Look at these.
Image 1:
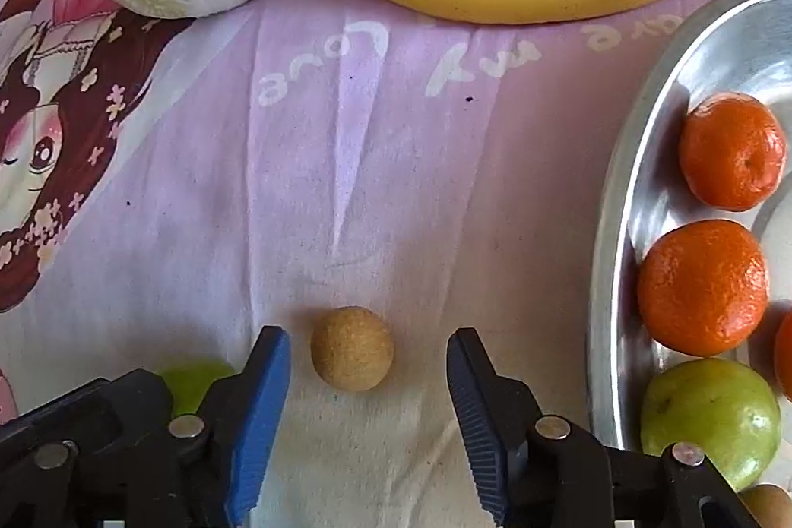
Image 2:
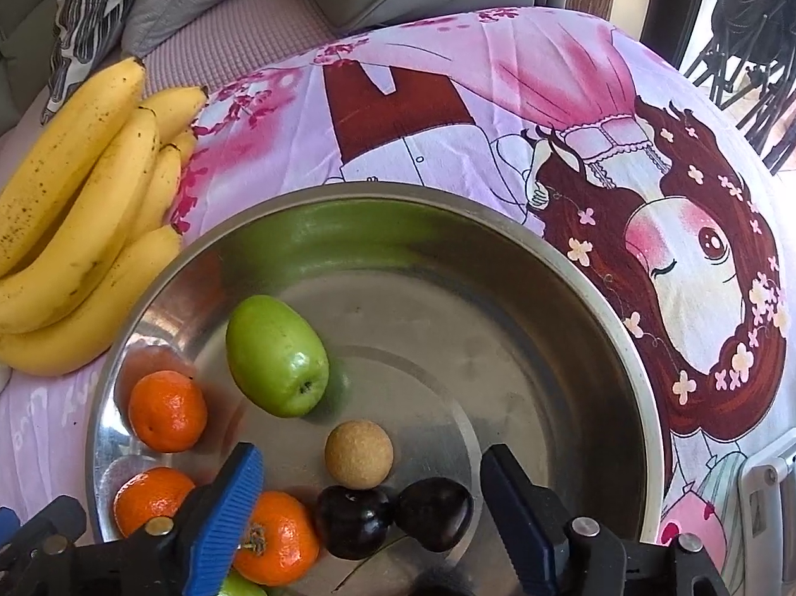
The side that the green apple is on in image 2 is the left.
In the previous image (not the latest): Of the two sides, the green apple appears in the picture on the right.
